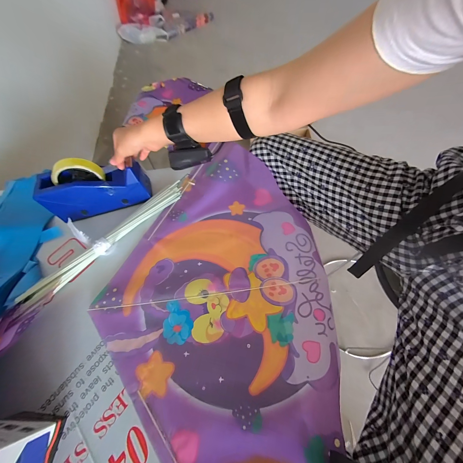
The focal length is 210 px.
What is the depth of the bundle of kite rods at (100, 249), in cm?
44.4
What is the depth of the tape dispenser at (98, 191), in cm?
44.8
